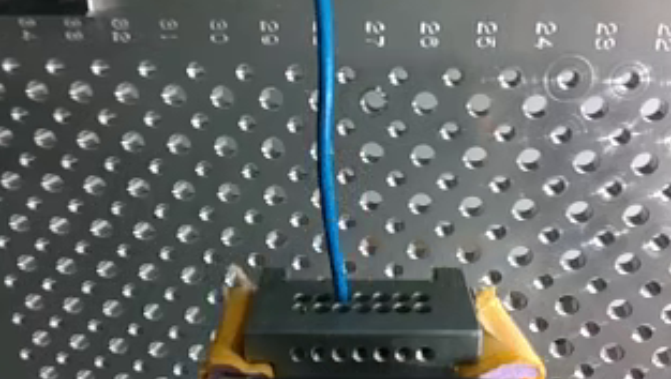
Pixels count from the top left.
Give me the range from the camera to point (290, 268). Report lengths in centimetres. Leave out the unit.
27.7

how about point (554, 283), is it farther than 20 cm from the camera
Yep

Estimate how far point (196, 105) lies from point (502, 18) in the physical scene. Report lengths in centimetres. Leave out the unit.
12.2

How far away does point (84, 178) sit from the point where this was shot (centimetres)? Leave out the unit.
28.2

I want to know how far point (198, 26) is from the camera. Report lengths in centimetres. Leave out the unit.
25.1

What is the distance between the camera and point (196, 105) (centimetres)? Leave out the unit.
26.1

